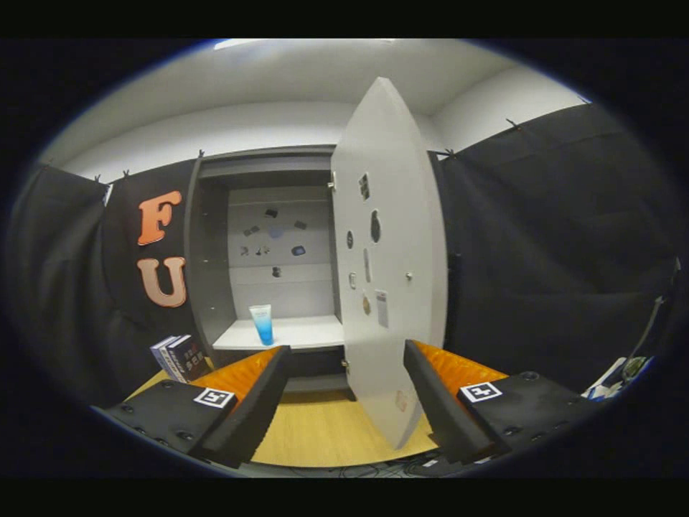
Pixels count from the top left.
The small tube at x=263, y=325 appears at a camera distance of 0.525 m.
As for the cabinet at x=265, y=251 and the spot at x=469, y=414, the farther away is the cabinet at x=265, y=251.
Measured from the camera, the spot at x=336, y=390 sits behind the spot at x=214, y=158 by 0.119 m.
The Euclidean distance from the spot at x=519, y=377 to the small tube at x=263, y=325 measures 0.548 m.
